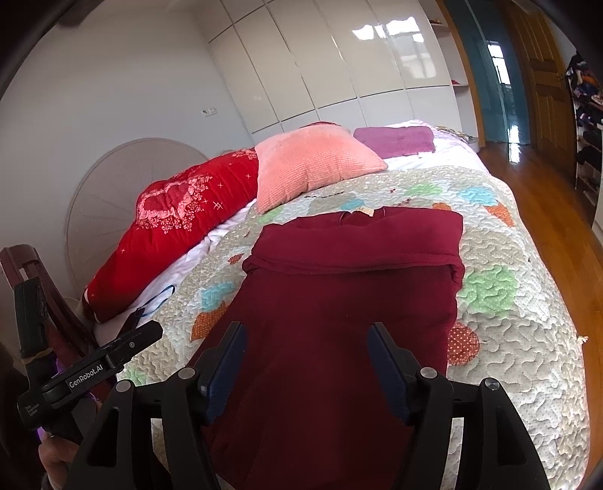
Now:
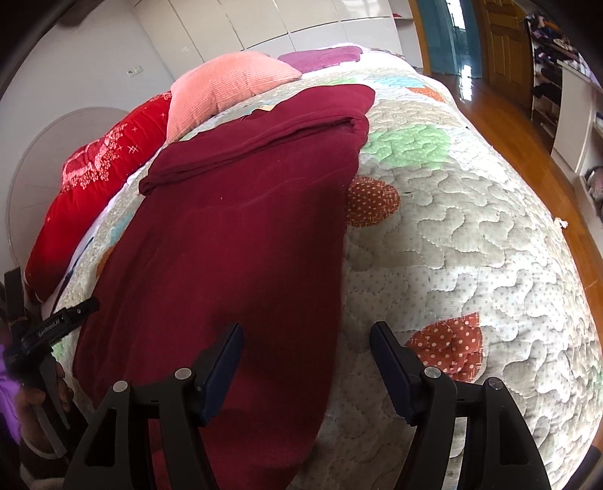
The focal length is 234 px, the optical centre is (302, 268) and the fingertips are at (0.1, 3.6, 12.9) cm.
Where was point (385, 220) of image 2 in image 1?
[469, 362]
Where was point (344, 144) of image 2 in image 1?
[446, 290]
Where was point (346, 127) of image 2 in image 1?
[448, 272]
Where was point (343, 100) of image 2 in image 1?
[447, 241]
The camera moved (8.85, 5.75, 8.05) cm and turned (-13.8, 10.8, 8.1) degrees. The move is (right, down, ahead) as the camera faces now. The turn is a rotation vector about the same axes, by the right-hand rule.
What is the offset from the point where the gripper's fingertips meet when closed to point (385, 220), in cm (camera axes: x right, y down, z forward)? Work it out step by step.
Same point in image 1: (469, 362)
Lens distortion: too large to triangulate
Estimated depth ≈ 14.6 cm
Right of the camera ≈ 5.5 cm
Down from the camera ≈ -3.2 cm
From the fingertips = (right, down, depth) - fingertips = (5.5, -3.2, 14.6) - (0.1, 3.6, 12.9) = (5.4, -6.8, 1.7) cm
Would the fingertips close on that exact spot? no
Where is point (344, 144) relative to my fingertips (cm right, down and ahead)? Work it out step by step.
Same point in image 1: (446, 290)
Lens distortion: too large to triangulate
Estimated depth ≈ 18.9 cm
Right of the camera ≈ 3.8 cm
Down from the camera ≈ -11.2 cm
From the fingertips = (right, down, depth) - fingertips = (3.8, -11.2, 18.9) - (0.1, 3.6, 12.9) = (3.7, -14.8, 6.0) cm
Would the fingertips close on that exact spot? no
